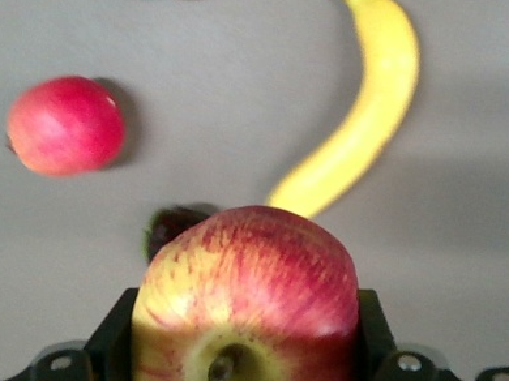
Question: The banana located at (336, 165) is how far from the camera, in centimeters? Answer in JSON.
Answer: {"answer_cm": 36.3}

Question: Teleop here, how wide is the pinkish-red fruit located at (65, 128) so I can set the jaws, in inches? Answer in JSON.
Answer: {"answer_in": 3.1}

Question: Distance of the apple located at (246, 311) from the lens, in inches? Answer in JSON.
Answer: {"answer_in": 5.0}

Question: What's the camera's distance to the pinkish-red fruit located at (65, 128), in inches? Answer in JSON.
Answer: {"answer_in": 13.8}

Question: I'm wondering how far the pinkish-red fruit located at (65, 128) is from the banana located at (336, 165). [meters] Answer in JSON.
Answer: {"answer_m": 0.191}

